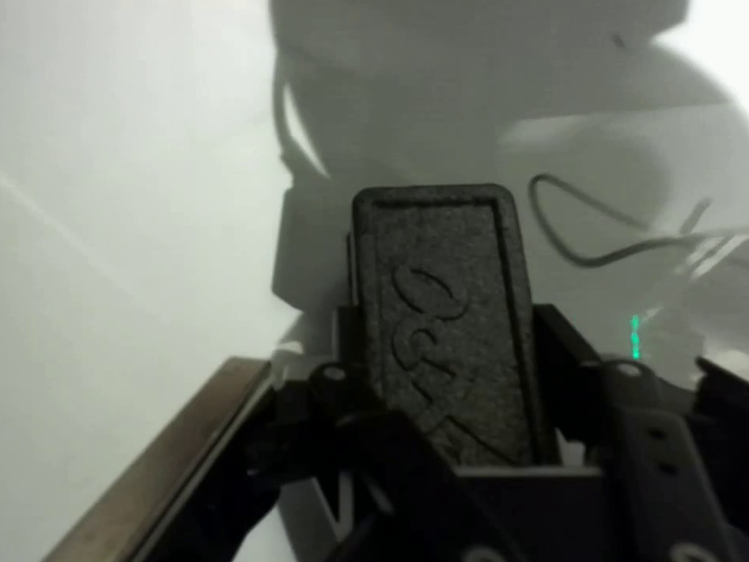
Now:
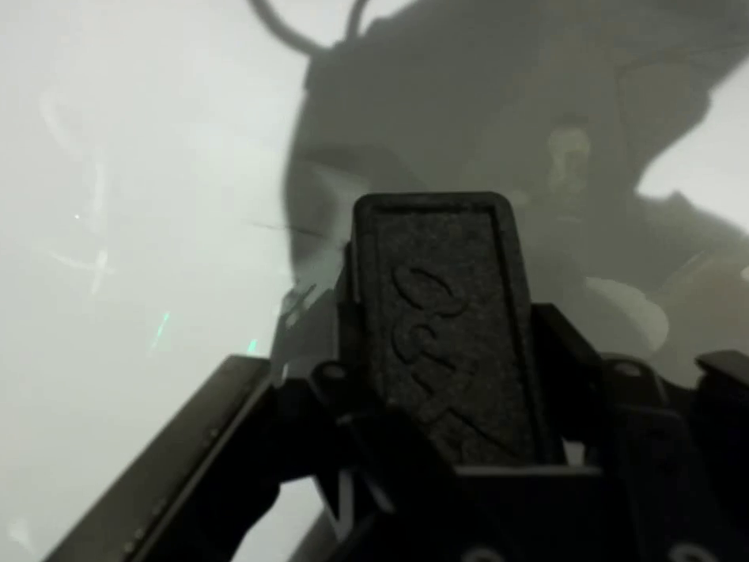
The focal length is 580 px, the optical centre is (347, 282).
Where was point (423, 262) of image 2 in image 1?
moved
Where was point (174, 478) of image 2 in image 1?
on the gripper
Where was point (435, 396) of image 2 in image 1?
moved
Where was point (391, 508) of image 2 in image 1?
on the gripper
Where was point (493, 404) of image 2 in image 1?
moved
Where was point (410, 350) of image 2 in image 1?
moved
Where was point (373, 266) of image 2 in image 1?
moved
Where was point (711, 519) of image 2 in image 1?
on the gripper
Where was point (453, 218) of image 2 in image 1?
moved
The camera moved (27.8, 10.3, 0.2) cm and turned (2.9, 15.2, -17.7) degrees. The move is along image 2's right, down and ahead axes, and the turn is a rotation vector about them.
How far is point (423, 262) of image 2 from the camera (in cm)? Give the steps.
Same point in image 1: it moved, so can't triangulate
Estimated depth ≈ 16.0 cm
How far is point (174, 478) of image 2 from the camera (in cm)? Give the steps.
Same point in image 1: it moves with the camera, so can't triangulate
Estimated depth ≈ 9.0 cm
